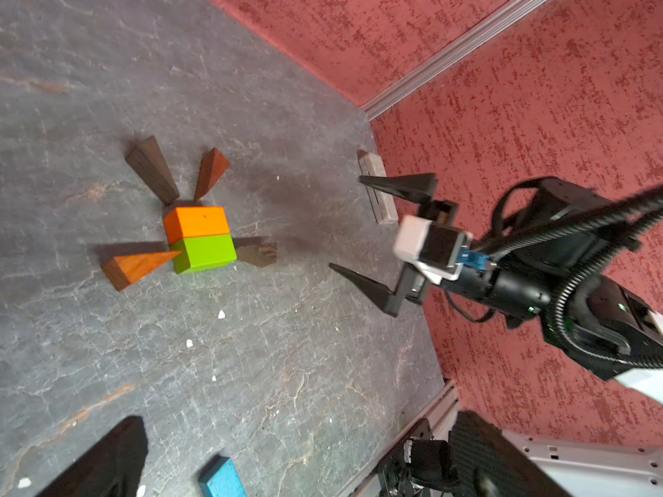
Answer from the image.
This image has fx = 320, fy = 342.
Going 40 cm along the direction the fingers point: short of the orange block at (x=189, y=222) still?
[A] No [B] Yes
[A]
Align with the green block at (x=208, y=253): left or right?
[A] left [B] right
[A]
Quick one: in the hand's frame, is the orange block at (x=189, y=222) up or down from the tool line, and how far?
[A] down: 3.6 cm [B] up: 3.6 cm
[A]
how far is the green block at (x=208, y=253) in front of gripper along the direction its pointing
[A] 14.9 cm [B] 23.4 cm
[B]
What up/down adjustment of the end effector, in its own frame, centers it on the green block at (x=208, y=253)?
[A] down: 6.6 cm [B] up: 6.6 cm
[A]
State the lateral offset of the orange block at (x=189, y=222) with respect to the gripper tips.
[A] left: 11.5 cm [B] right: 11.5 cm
[A]
